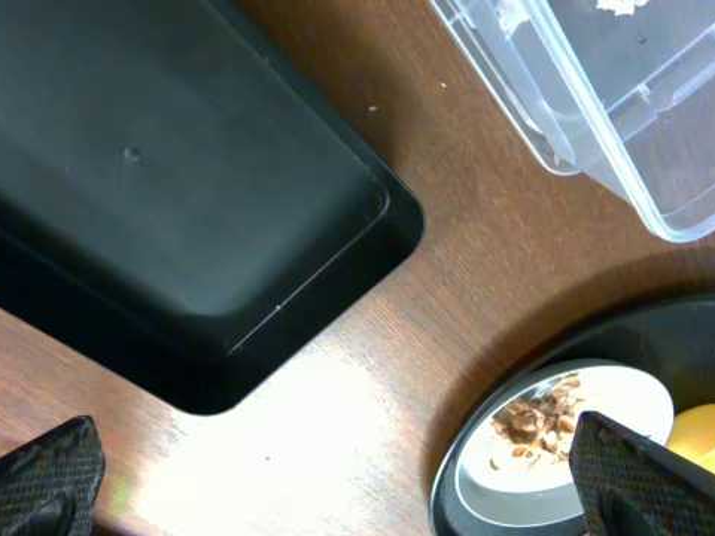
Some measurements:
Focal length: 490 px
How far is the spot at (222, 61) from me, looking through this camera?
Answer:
24.2 cm
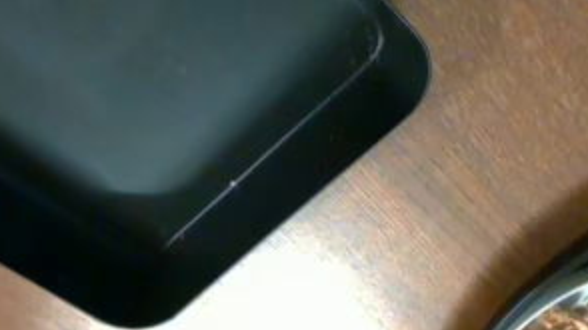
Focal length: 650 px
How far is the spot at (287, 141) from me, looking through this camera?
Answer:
30.8 cm
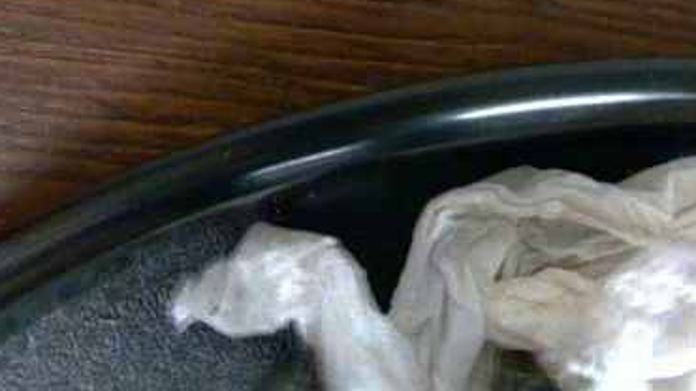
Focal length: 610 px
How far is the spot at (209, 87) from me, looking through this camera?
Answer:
9.6 cm
